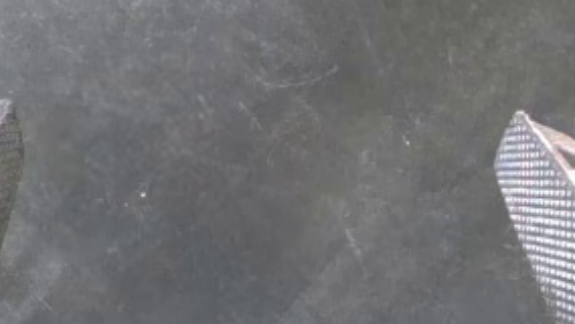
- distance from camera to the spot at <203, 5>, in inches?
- roughly 10.5 inches
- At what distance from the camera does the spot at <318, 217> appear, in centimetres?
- roughly 26.2 centimetres
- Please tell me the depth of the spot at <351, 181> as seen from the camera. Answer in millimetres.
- roughly 262 millimetres
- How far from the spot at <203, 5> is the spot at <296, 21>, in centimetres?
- roughly 3.9 centimetres
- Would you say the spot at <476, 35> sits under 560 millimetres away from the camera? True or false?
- true
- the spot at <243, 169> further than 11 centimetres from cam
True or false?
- true
